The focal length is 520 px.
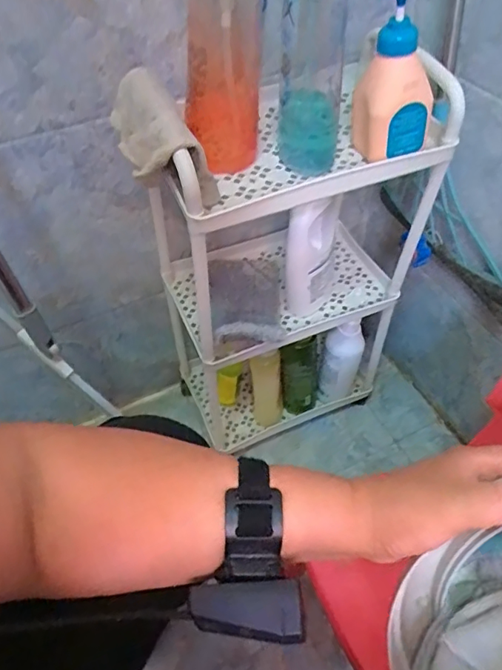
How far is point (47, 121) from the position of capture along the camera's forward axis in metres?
0.578

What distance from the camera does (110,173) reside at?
63.9 cm

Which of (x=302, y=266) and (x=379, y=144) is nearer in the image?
(x=379, y=144)

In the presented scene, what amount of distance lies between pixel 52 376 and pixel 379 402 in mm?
593

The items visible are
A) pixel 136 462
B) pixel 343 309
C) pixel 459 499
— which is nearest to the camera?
pixel 459 499

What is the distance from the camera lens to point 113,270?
2.484ft

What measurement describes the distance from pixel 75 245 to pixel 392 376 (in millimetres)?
669

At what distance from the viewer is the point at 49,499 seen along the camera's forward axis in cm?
30.4

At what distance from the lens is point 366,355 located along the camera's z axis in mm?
883

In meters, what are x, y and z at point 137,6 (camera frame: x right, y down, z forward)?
(-0.116, -0.335, 0.532)

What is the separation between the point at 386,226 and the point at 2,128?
641mm

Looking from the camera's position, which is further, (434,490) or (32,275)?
(32,275)

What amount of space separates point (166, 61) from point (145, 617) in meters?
0.554

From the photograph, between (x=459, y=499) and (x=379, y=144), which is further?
(x=379, y=144)

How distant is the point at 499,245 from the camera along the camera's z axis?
71.1cm

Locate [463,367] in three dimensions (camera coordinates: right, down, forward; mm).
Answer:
(359, 54, 882)

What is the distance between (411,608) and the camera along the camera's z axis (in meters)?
0.383

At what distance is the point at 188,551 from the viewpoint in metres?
0.318

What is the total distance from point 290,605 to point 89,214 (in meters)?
0.526

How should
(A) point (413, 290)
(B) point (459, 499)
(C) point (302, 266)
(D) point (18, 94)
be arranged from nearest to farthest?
(B) point (459, 499) → (D) point (18, 94) → (C) point (302, 266) → (A) point (413, 290)

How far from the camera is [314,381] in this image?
90.4cm

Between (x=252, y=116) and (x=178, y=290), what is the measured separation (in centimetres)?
31.4

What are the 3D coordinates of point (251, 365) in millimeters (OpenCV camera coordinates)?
(1, 50, 874)
